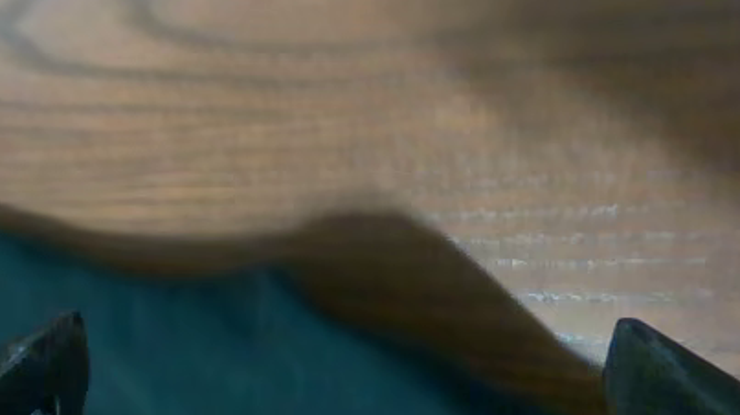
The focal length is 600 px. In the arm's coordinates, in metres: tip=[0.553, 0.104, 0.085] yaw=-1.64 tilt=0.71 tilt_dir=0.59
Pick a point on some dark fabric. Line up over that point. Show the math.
Dark fabric: at (245, 390)
Going straight down, the gripper lands at: (490, 297)
Gap right in the image ≈ -0.076 m
Gap up in the image ≈ -0.032 m
Image right, in the arm's axes = (cos(yaw), sin(yaw)) = (cos(-1.64), sin(-1.64)) = (-0.069, -0.998)
Image up, in the arm's axes = (-sin(yaw), cos(yaw)) = (0.998, -0.069)
Move = gap right × image right + gap up × image up = -0.076 × (-0.069, -0.998) + (-0.032) × (0.998, -0.069) = (-0.027, 0.078) m
Target = tip + move = (0.553, 0.104) + (-0.027, 0.078) = (0.526, 0.182) m
Length of the move = √((-0.027)² + 0.078²) = 0.083 m
Lined up before moving (within 0.02 m)? 0.083 ≥ 0.02, so no
